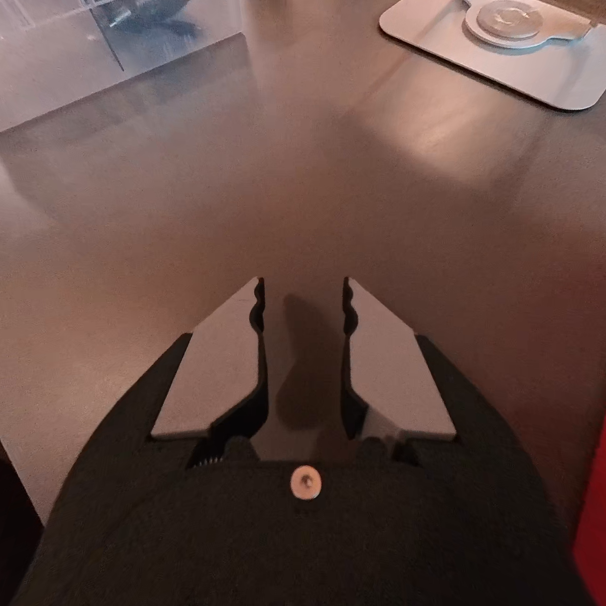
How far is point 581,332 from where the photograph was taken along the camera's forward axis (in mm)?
160

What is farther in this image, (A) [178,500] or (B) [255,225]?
(B) [255,225]

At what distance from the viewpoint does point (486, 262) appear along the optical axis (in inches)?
7.04

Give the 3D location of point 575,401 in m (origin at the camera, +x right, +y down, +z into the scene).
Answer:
(0.154, 0.055, 0.146)

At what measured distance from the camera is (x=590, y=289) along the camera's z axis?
6.71 inches

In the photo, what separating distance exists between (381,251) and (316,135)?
0.404ft

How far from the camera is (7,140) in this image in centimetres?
22.5

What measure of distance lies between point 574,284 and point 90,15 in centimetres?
40.9

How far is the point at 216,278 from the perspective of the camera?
0.177 m

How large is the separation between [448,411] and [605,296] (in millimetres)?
191

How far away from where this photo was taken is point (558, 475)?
0.134 m

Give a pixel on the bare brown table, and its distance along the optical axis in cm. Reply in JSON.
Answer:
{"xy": [297, 182], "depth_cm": 20.6}

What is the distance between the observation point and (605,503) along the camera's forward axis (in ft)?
0.390

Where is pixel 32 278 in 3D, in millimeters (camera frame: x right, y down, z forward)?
(-184, -17, 178)

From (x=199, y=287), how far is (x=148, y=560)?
15.0 cm

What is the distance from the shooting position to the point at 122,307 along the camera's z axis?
0.559 feet

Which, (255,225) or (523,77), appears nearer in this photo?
(255,225)

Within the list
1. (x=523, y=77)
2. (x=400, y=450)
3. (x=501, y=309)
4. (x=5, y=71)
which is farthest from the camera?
(x=523, y=77)
